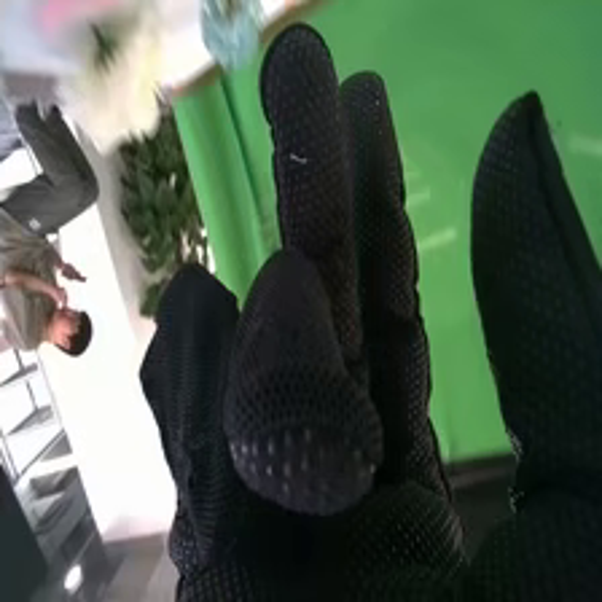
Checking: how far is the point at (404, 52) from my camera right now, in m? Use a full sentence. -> The depth at the point at (404, 52) is 1.04 meters.
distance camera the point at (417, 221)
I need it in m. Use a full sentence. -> The point at (417, 221) sits 1.16 meters from the camera.
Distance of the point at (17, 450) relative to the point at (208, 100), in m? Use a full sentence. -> The straight-line distance between the point at (208, 100) and the point at (17, 450) is 3.98 meters.
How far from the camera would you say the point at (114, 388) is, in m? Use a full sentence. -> Seen from the camera, the point at (114, 388) lies at a depth of 2.71 meters.
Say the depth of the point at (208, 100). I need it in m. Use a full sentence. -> From the lens, the point at (208, 100) is about 1.28 meters away.
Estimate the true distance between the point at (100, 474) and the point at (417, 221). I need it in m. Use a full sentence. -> The point at (100, 474) and the point at (417, 221) sit about 3.17 meters from each other.
